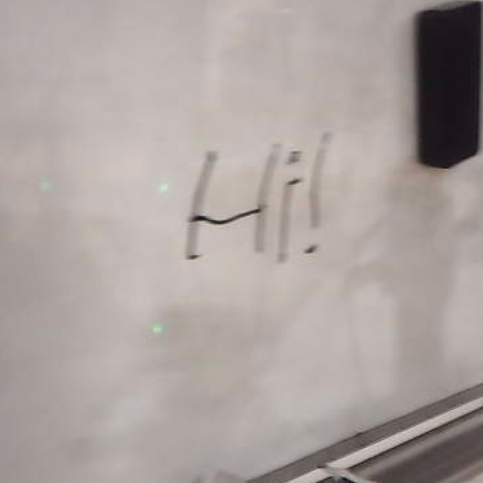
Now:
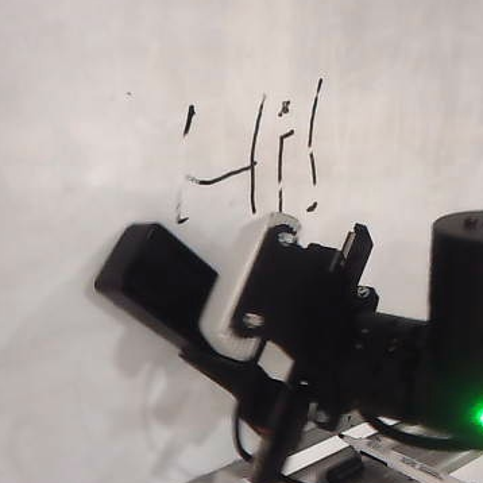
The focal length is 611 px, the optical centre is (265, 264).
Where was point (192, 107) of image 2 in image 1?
[208, 155]
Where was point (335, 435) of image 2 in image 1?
[315, 467]
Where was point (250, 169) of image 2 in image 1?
[259, 212]
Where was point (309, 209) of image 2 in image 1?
[311, 250]
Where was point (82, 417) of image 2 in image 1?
[85, 443]
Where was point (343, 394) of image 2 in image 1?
moved
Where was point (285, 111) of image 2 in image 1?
[293, 160]
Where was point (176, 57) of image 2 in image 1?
[201, 107]
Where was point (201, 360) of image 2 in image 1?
moved
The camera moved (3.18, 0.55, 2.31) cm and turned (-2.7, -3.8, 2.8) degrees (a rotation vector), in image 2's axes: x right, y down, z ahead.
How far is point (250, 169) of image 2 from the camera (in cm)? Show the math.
Same point in image 1: (259, 212)
Lens distortion: small
Without the rotation = (259, 212) rotated by (2.7, 3.8, -2.8) degrees = (296, 182)
Parallax in x = 296 - 250 = 46 px
Pixels from centre = 296 - 265 = 31 px
Depth = (focal length × move right - pixels from centre × move ahead) / parallax = (611 × 3.18 - 31 × 2.31) / 46 = (1942.98 - 71.61) / 46 = 1871.37 / 46 = 40.7 cm
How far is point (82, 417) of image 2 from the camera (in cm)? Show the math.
Same point in image 1: (85, 443)
Lens distortion: small
Without the rotation = (85, 443) rotated by (2.7, 3.8, -2.8) degrees = (138, 417)
Parallax in x = 138 - 82 = 56 px
Pixels from centre = 138 - 265 = -127 px
Depth = (focal length × move right - pixels from centre × move ahead) / parallax = (611 × 3.18 - (-127) × 2.31) / 56 = (1942.98 - (-293.37)) / 56 = 2236.35 / 56 = 39.9 cm
